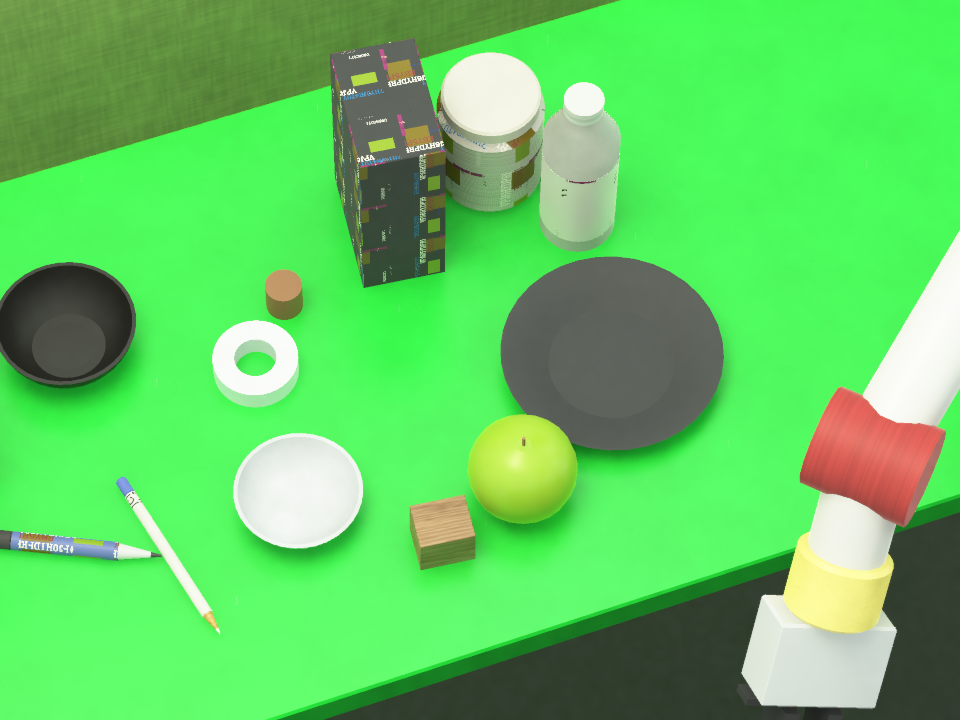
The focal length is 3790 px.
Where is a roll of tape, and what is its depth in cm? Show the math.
Position in the image: (263, 384)
Edge pixels: (213, 364), (298, 364)
Size in pixels = 298 - 213 = 85 px
Real size ≈ 6.4 cm
Distance from the camera = focal length × real size / size in pixels = 3790 × 6.4 / 85 = 285.4 cm
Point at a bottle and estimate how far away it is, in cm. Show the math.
Position in the image: (579, 171)
Edge pixels: (542, 164), (618, 169)
Size in pixels = √((618 - 542)² + (169 - 164)²) = 76 px
Real size ≈ 5.7 cm
Distance from the camera = focal length × real size / size in pixels = 3790 × 5.7 / 76 = 284.2 cm
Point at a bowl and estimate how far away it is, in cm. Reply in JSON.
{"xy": [66, 324], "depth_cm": 288.4}
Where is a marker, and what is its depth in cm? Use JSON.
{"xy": [70, 546], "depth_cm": 278.0}
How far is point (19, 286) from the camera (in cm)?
286.4
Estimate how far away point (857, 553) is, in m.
2.448
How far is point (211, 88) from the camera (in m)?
3.296
